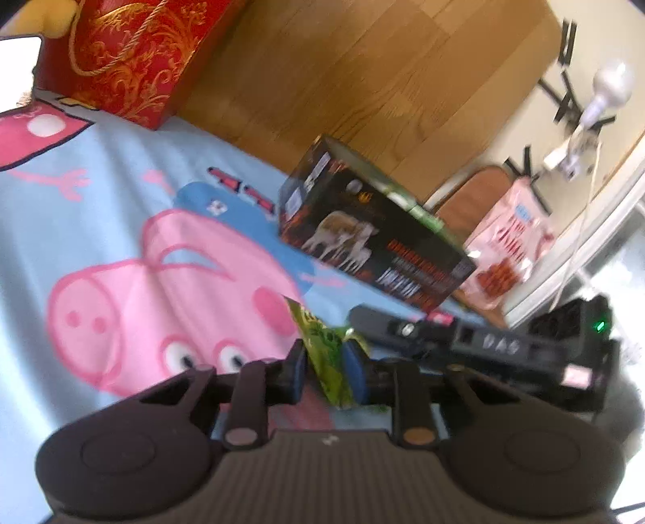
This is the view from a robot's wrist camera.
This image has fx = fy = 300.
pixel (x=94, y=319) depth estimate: 10 cm
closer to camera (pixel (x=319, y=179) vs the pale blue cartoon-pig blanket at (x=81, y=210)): The pale blue cartoon-pig blanket at (x=81, y=210)
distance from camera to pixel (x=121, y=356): 10 cm
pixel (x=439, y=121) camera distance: 37 cm
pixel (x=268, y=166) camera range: 34 cm
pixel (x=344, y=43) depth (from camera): 29 cm
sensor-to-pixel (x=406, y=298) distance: 30 cm
